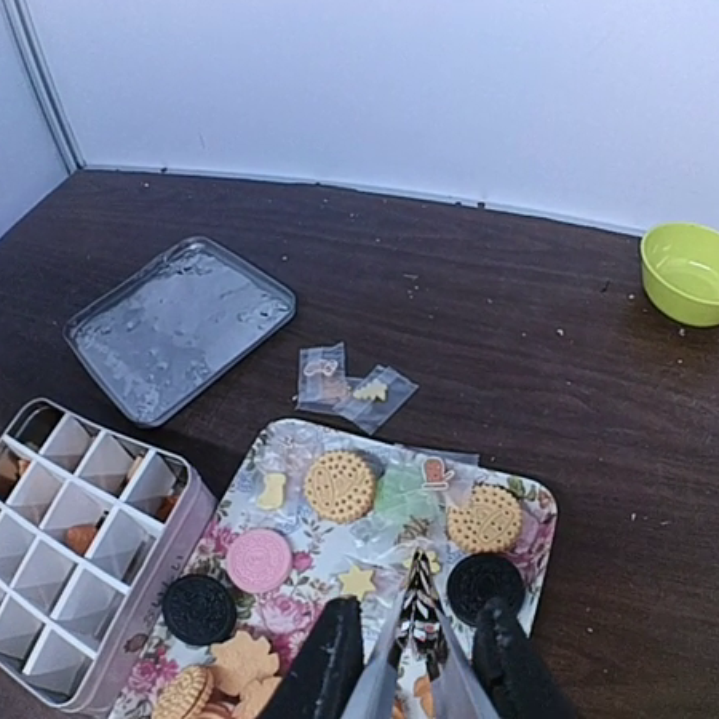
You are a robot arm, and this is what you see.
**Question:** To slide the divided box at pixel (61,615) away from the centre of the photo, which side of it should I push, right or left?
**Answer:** right

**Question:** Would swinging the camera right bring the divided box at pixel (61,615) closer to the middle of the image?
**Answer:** no

